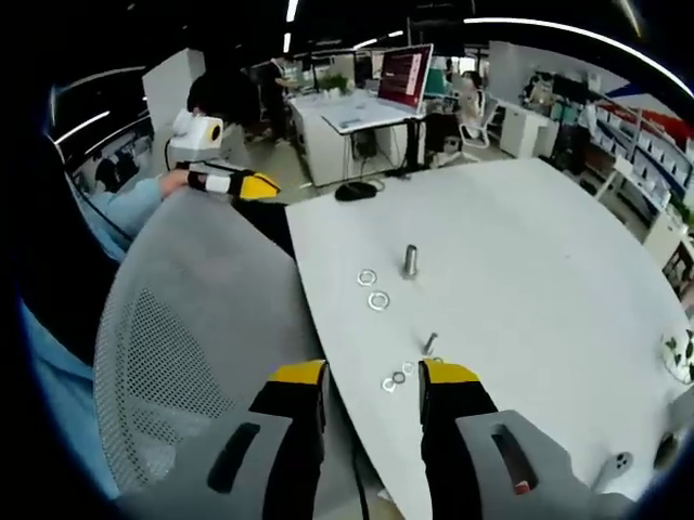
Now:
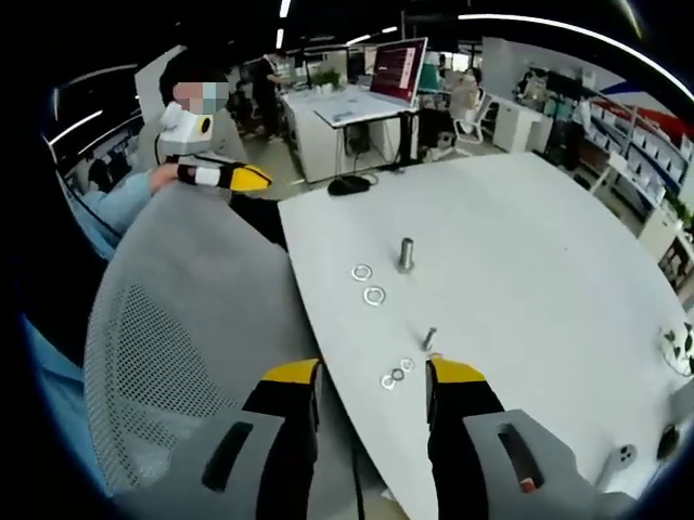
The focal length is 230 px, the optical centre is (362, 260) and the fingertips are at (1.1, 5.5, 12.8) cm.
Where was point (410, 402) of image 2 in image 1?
[409, 405]
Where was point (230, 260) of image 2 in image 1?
[238, 265]
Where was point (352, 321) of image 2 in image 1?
[357, 325]
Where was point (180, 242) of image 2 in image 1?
[190, 247]
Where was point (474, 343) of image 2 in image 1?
[475, 349]
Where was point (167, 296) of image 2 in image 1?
[178, 299]
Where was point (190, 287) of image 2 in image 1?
[200, 291]
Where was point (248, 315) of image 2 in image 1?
[255, 319]
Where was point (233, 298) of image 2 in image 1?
[241, 302]
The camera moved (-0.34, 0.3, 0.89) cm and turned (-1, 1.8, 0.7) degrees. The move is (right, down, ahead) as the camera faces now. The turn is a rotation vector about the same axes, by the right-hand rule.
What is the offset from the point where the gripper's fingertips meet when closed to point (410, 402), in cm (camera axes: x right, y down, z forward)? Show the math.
Match in image 1: (409, 405)
Lens distortion: too large to triangulate
Estimated depth ~ 25.2 cm
Right of the camera ~ 6.1 cm
Down from the camera ~ 18.5 cm
From the fingertips = (right, down, depth) - fingertips = (6.1, 18.5, 25.2) - (1.1, 5.5, 12.8) = (5.0, 13.0, 12.4) cm
Between the fingers? no
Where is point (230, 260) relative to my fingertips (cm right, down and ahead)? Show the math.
Match in image 1: (238, 265)
Lens distortion: too large to triangulate
Estimated depth ~ 28.9 cm
Right of the camera ~ -18.9 cm
Down from the camera ~ 0.0 cm
From the fingertips = (right, down, depth) - fingertips = (-18.9, 0.0, 28.9) - (1.1, 5.5, 12.8) = (-20.0, -5.5, 16.1) cm
Between the fingers? no
